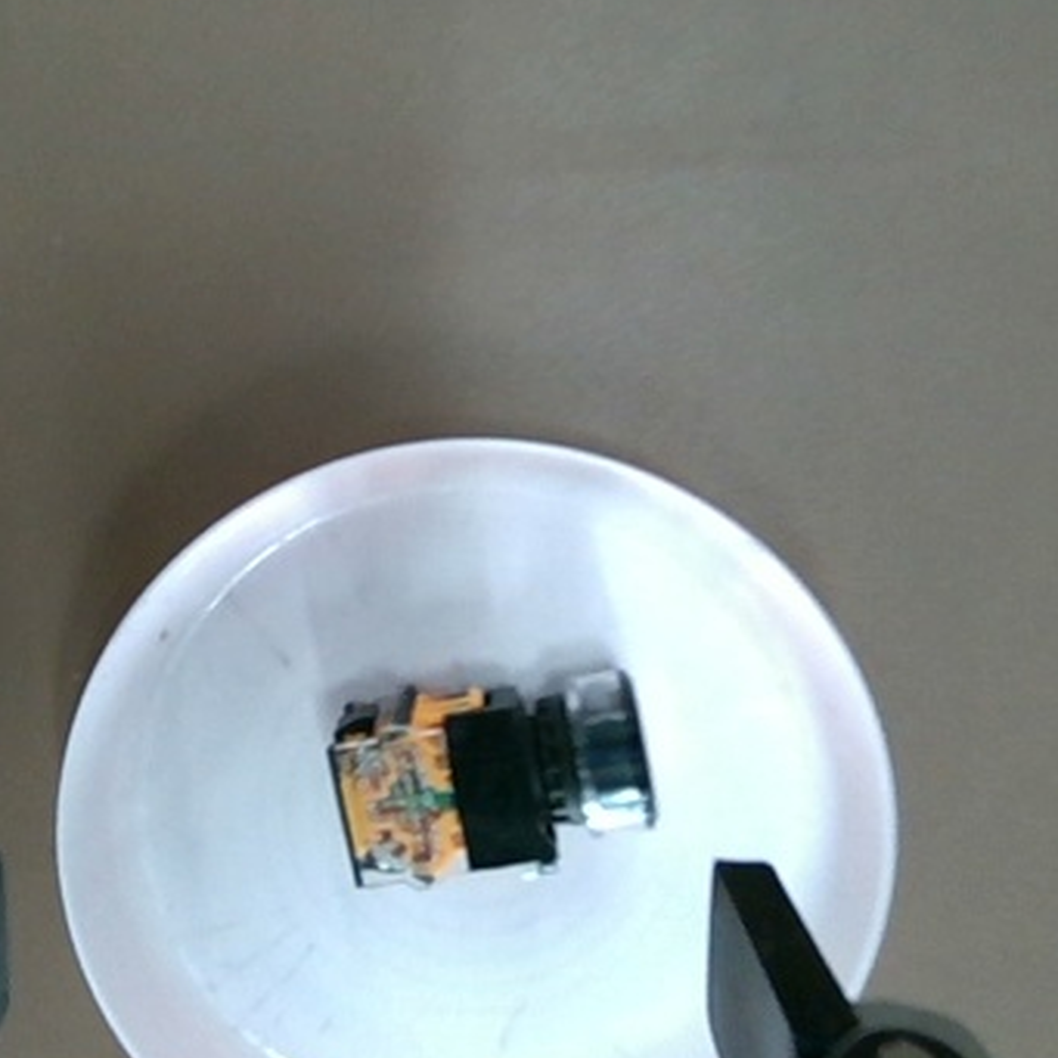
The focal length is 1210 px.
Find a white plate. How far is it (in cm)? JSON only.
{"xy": [491, 1034], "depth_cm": 28.7}
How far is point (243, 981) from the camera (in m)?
0.286
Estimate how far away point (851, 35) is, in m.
0.261
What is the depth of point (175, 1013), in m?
0.281
